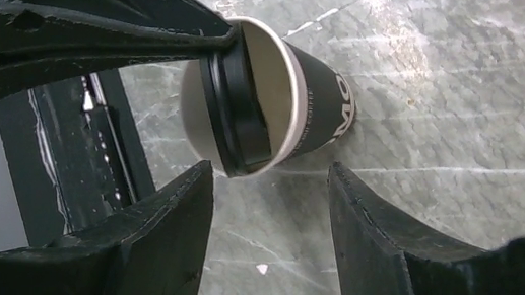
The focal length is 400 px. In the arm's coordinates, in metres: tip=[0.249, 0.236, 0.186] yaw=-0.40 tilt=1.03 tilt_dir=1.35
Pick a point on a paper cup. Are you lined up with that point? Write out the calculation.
Paper cup: pixel (305, 99)
Spot straight below the gripper: (346, 173)
Offset right in the picture ≈ 0.001 m
Offset up in the picture ≈ 0.036 m
Picture right, in the arm's axes = (cos(yaw), sin(yaw)) = (cos(-0.40), sin(-0.40)) = (0.921, -0.389)
Picture up, in the arm's axes = (-sin(yaw), cos(yaw)) = (0.389, 0.921)
Move = offset right × picture right + offset up × picture up = 0.001 × (0.921, -0.389) + 0.036 × (0.389, 0.921) = (0.015, 0.033) m
New position = tip + move = (0.249, 0.236) + (0.015, 0.033) = (0.264, 0.269) m
Distance to move = √(0.015² + 0.033²) = 0.036 m
Lined up (within 0.02 m)? 0.036 ≥ 0.02, so no
